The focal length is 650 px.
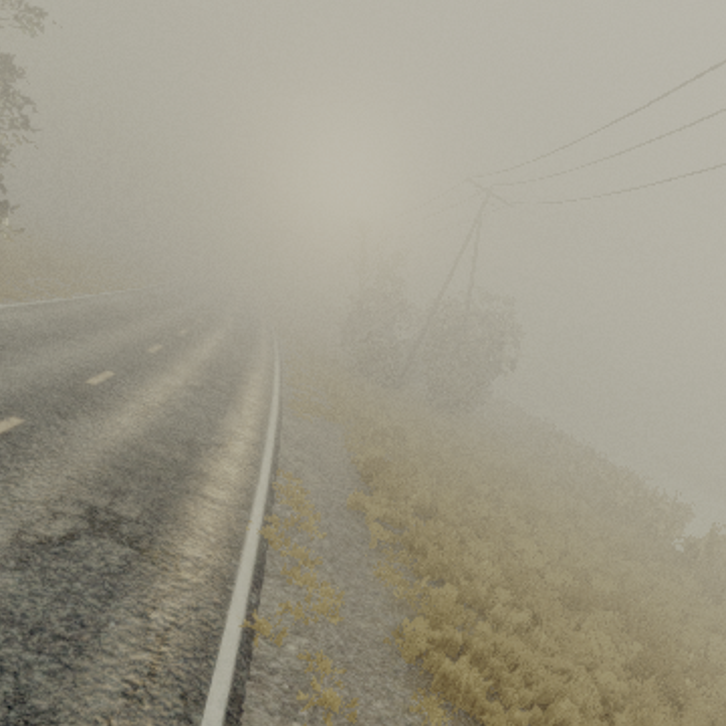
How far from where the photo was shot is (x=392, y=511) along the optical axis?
41.1ft

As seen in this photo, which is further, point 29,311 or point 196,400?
point 29,311

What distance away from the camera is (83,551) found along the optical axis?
7.14m

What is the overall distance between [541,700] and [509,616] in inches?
86.5

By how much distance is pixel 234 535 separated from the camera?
9036 millimetres

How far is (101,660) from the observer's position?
215 inches

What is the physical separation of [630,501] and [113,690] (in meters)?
20.1

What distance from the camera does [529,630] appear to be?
9744mm

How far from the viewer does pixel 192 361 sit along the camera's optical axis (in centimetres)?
2058

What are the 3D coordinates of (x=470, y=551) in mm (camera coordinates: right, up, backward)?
(2147, -3726, -12168)

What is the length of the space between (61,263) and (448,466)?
2149cm

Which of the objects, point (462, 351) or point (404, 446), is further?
point (462, 351)

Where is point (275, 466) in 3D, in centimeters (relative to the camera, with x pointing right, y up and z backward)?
(-170, -217, -1334)

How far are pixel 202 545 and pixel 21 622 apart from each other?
2.84 m

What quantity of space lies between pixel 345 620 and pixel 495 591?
12.1ft

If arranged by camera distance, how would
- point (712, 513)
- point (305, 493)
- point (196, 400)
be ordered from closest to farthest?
1. point (305, 493)
2. point (196, 400)
3. point (712, 513)

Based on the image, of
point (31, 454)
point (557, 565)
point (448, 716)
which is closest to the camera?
point (448, 716)

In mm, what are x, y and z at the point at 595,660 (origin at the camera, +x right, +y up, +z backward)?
(3562, -4544, -8930)

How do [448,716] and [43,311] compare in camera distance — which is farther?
[43,311]

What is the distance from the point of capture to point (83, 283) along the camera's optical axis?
31.6 m
